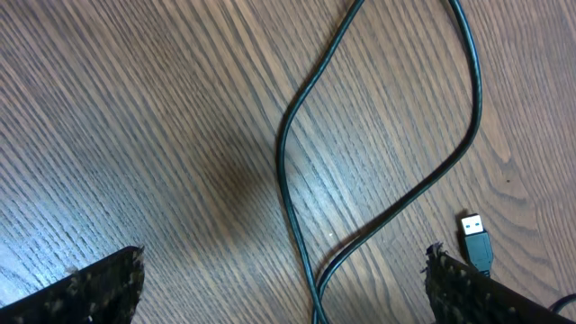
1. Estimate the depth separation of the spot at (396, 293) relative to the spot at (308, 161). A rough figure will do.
0.03 m
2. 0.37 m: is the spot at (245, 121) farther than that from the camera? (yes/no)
No
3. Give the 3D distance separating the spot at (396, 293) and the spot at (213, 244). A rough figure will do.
0.13 m
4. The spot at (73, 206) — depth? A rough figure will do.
0.14 m
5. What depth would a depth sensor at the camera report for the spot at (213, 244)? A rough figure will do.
0.16 m
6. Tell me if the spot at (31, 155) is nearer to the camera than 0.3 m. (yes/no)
Yes
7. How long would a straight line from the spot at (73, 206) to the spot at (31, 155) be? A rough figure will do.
0.03 m
